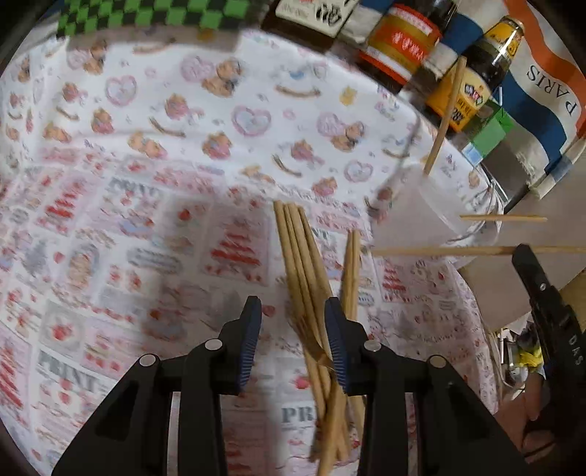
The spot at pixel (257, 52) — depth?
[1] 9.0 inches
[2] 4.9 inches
[2] 4.9 inches
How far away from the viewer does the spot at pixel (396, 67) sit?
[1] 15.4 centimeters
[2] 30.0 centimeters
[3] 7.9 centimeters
[1] 15.4 centimeters
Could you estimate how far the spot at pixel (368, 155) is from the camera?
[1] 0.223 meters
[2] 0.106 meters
[1] 0.223 meters
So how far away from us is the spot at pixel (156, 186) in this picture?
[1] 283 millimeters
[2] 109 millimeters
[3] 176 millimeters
[3] 176 millimeters
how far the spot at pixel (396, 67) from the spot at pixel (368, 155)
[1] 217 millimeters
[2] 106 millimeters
[2] 106 millimeters
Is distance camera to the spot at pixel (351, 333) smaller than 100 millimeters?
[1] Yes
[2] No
[1] Yes
